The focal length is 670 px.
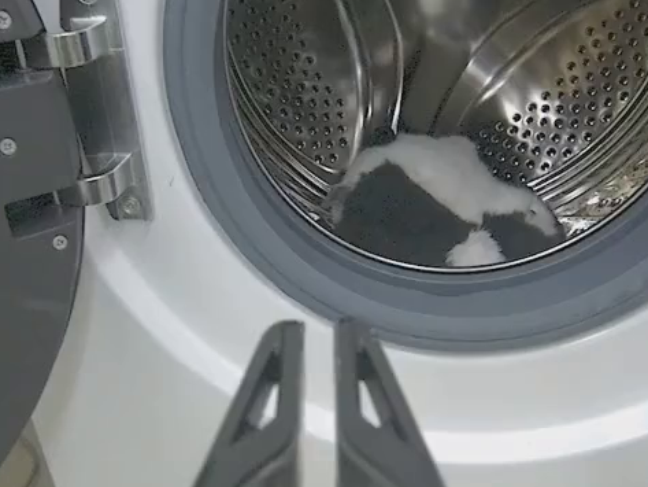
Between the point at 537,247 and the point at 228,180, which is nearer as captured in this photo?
the point at 228,180

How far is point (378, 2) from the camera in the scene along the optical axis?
71.4 centimetres

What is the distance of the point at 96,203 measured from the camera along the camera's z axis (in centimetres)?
41.9

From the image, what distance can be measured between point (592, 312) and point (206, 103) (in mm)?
265

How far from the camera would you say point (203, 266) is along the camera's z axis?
43.8cm

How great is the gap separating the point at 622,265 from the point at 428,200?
0.713 feet

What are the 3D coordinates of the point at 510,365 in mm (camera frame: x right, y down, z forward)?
(122, 82, 441)

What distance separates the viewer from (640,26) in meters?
0.699

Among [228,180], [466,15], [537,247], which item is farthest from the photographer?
[466,15]

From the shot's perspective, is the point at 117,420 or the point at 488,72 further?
the point at 488,72

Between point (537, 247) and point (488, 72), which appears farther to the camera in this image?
point (488, 72)

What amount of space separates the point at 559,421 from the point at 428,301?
0.123 meters

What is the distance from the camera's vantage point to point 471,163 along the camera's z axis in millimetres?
633

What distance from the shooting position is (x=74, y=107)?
0.390 meters

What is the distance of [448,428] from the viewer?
46.6cm

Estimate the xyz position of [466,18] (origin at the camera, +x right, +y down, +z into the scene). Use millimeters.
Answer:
(146, -233, 720)

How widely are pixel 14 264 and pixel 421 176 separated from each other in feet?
1.172

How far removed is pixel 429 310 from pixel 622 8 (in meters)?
0.446

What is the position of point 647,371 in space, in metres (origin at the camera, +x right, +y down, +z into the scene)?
(0.209, 0.084, 0.429)

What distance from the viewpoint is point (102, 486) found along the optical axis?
0.511 m

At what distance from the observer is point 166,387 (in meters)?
0.458

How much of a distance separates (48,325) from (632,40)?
632mm

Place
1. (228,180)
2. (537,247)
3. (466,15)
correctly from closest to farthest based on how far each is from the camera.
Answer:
1. (228,180)
2. (537,247)
3. (466,15)
